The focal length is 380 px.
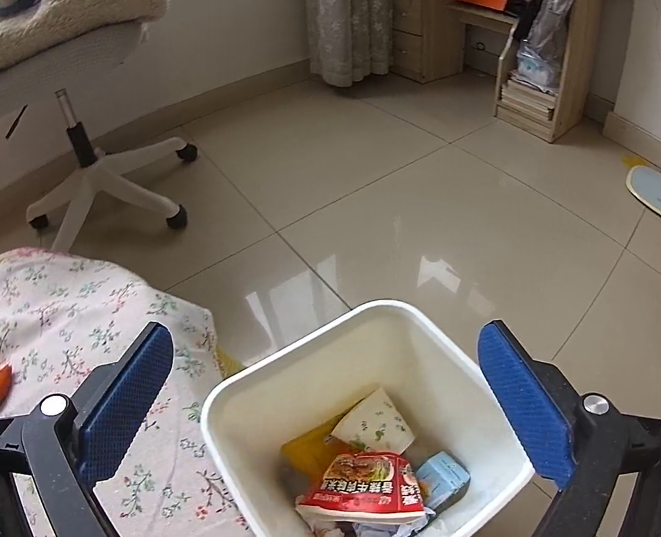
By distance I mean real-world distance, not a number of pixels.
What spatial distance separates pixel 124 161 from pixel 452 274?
86.3 cm

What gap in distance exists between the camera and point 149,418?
291mm

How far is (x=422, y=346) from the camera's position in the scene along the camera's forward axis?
354mm

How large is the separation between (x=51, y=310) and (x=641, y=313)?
101.8 centimetres

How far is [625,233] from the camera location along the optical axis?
737 mm

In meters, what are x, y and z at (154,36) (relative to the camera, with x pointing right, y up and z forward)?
(-0.607, 0.771, 1.005)

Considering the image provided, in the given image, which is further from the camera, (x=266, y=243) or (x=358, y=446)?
(x=266, y=243)

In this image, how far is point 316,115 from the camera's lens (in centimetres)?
120.6

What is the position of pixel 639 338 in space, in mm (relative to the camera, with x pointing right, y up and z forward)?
(611, -162, 554)

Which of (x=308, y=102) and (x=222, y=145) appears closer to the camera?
(x=222, y=145)

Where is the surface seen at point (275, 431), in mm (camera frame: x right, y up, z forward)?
(-60, -184, 391)

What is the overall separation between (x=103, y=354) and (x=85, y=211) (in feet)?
2.12

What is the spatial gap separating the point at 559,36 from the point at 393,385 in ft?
3.38

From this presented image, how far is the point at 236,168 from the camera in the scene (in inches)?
40.18

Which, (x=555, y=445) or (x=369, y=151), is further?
(x=369, y=151)

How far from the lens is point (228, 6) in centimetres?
107.9

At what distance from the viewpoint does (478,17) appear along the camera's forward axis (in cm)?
114.8

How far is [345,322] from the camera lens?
35.1 cm

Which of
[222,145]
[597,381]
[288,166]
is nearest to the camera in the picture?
[597,381]

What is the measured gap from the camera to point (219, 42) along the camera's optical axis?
3.785 feet

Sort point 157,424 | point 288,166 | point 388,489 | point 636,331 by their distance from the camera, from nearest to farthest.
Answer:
point 157,424 → point 388,489 → point 636,331 → point 288,166

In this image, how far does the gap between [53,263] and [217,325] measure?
0.32 metres

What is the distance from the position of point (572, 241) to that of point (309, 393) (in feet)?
2.33
